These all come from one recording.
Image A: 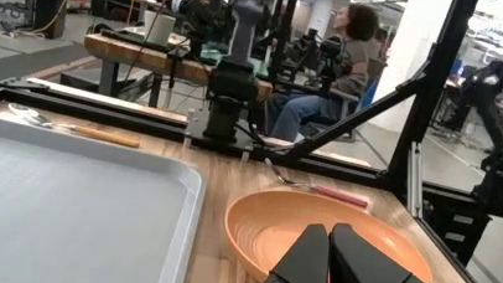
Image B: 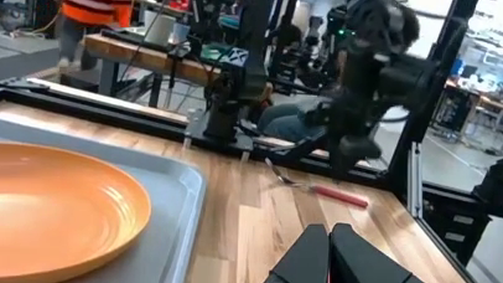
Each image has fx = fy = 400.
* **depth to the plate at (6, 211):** 0.423 meters
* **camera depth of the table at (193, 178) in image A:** 0.583 meters
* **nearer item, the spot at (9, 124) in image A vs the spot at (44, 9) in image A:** the spot at (9, 124) in image A
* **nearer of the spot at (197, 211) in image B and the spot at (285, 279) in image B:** the spot at (285, 279) in image B
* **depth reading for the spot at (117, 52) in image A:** 1.767 meters
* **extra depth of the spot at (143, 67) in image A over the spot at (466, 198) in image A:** 0.965 meters
